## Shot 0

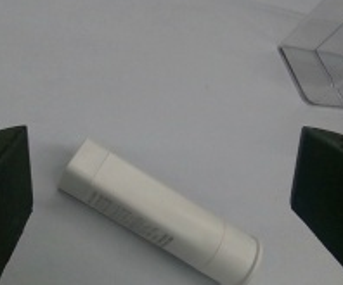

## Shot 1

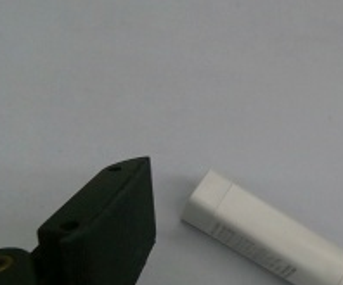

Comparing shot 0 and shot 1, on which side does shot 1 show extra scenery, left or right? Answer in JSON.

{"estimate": "left"}

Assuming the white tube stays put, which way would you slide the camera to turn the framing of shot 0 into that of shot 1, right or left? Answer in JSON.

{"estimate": "left"}

